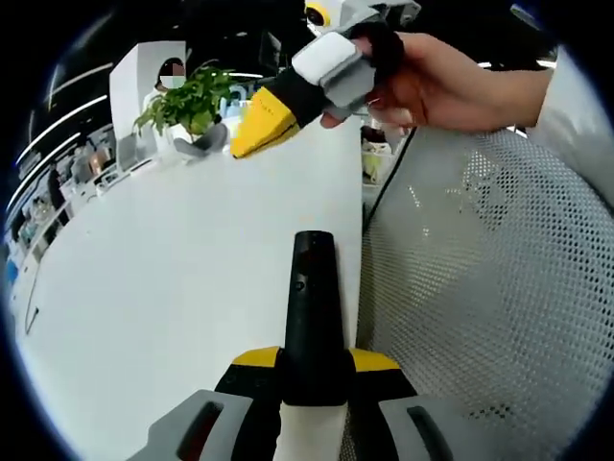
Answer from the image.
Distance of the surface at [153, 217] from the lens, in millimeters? 256 mm.
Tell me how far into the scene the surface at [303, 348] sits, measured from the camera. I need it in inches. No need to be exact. 4 in.
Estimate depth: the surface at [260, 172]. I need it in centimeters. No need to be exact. 35 cm.
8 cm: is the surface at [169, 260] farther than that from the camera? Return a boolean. True
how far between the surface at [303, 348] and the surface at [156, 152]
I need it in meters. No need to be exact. 1.17 m.
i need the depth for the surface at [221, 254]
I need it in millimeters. 191 mm.
